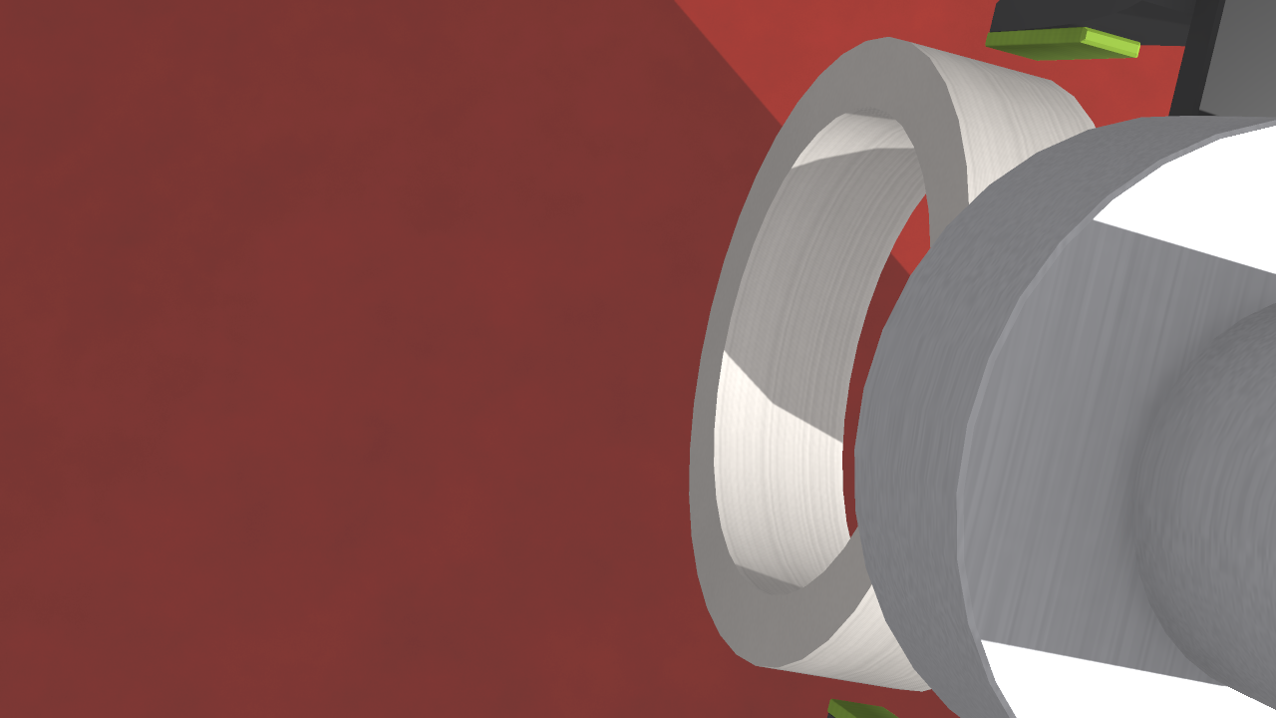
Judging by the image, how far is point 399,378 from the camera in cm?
121.9

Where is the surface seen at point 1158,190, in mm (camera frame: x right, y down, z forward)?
(53, -17, 212)

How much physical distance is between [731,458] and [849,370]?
1.11 inches

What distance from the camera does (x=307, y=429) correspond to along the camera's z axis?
121.3cm

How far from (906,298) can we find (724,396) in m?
0.13

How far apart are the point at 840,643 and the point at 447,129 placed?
977 millimetres

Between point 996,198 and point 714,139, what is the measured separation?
102.2 cm

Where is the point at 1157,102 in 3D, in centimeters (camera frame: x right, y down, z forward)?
(31.0, -15.3, 125.2)

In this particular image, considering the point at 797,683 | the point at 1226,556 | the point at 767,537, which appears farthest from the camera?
the point at 797,683

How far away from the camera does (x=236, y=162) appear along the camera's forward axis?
1.24 meters

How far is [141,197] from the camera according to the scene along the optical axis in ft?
4.06

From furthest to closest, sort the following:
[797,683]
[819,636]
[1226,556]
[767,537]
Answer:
[797,683]
[767,537]
[819,636]
[1226,556]

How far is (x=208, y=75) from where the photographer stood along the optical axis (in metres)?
1.25

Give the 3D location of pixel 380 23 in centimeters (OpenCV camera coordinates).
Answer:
(-15.5, -20.1, 125.9)

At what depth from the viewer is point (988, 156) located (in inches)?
11.28

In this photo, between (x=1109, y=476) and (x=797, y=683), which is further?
(x=797, y=683)

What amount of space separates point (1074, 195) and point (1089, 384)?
0.02 m

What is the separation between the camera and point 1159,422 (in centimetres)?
21.0

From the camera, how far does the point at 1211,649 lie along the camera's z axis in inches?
8.10

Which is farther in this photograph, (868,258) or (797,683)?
(797,683)

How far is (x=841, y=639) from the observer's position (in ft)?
0.97

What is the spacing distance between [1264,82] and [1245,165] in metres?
0.04

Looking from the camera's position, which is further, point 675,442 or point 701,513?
point 675,442
